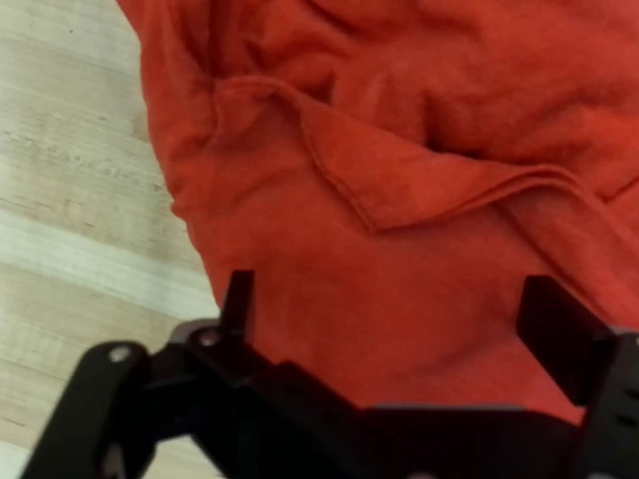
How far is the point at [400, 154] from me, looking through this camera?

Estimated at 6.5in.

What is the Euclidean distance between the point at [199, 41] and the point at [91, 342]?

It comes to 6.8in.

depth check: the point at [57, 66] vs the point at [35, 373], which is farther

The point at [35, 373].

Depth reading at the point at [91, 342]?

It's about 9.8in away.

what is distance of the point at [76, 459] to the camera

3.0in.

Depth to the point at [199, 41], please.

5.8in from the camera.

